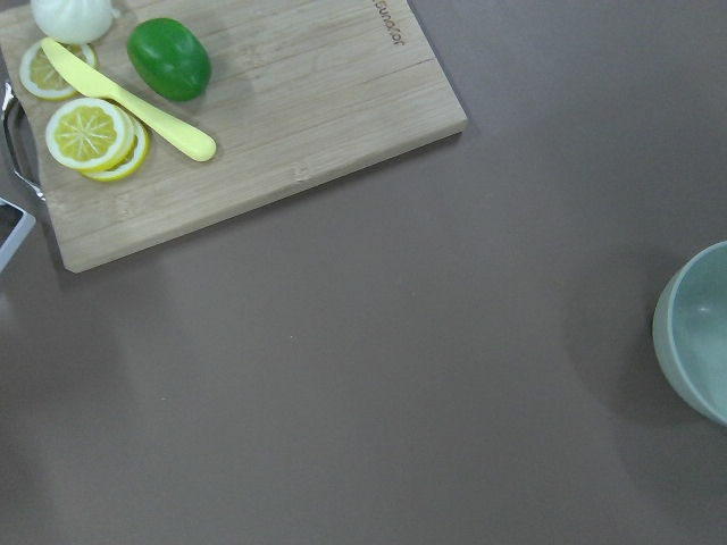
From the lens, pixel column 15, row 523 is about 35.5 cm away.
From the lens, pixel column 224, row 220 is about 41.3 cm away.
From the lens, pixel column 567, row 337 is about 40.4 cm away.
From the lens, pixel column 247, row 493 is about 36.7 cm away.
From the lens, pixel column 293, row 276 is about 40.6 cm away.
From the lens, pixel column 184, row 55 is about 38.7 cm away.
